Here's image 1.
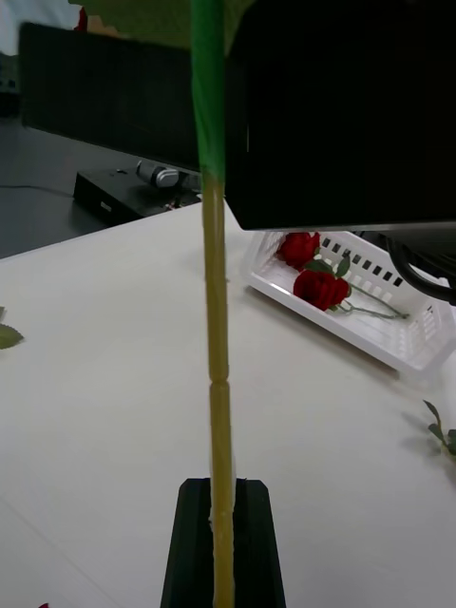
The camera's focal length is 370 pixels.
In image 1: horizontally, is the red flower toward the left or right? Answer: right
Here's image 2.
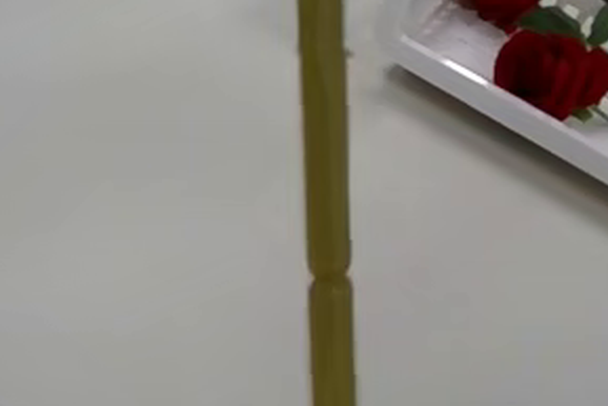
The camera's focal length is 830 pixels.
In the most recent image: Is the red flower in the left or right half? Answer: right
